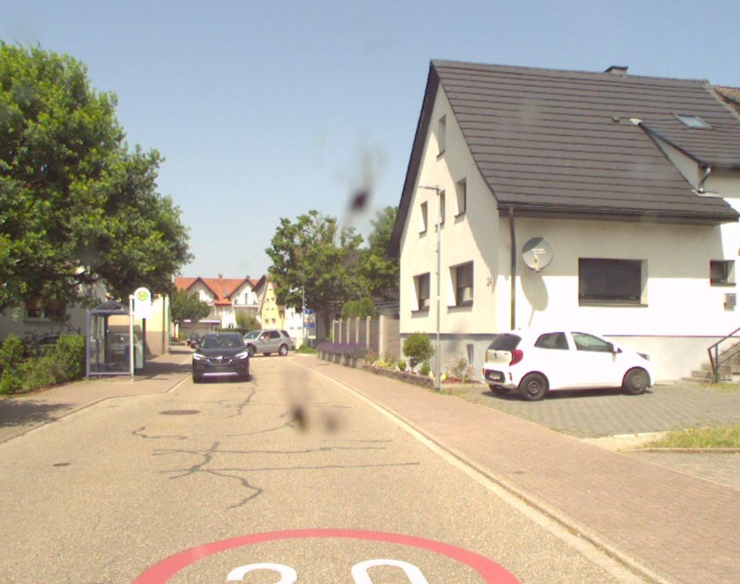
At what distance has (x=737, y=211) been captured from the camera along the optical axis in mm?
18022

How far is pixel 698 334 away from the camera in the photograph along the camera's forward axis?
1874 centimetres

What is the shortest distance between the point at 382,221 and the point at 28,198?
36917 mm

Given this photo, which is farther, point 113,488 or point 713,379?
point 713,379

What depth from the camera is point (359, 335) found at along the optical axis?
3087cm

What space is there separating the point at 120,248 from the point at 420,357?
35.8ft

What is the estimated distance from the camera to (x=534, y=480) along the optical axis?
272 inches

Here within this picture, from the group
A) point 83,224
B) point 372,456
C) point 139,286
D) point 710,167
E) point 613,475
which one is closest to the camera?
point 613,475

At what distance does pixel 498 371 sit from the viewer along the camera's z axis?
14.8 metres

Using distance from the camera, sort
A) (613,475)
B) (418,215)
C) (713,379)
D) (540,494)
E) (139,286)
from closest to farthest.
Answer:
(540,494) < (613,475) < (713,379) < (418,215) < (139,286)

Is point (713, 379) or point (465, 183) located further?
point (465, 183)

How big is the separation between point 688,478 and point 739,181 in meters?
14.7

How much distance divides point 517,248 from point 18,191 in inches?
621

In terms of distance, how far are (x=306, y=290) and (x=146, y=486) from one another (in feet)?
150

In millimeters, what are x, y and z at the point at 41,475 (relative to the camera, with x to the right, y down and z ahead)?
(-3632, 1990, 7152)

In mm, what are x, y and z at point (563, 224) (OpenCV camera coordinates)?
(4857, -1672, 17972)

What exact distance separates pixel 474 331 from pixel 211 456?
38.2 ft

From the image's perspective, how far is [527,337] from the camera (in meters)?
14.5

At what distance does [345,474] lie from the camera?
7.23 metres

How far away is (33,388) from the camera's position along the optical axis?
17.3m

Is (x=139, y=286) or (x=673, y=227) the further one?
(x=139, y=286)

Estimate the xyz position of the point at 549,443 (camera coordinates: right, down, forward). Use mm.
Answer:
(2290, 1957, 8956)

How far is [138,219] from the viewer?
2533 centimetres
